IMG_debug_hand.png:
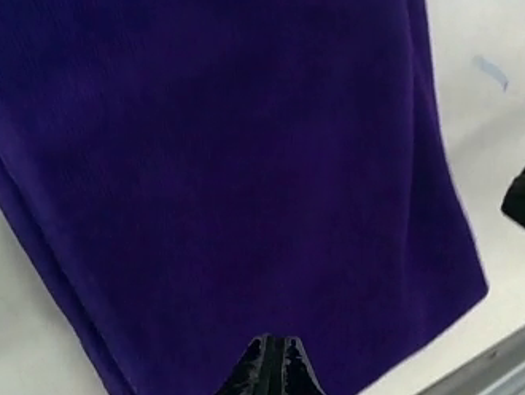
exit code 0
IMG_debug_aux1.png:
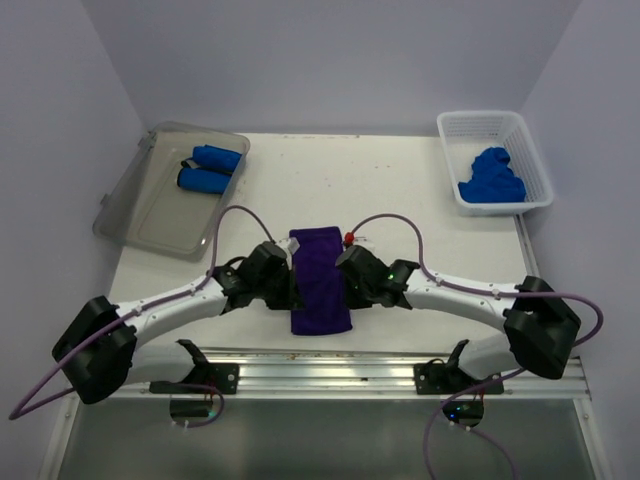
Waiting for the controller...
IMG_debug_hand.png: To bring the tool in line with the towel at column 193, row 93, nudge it left.
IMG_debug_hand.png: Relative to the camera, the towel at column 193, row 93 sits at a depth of 18.1 centimeters.
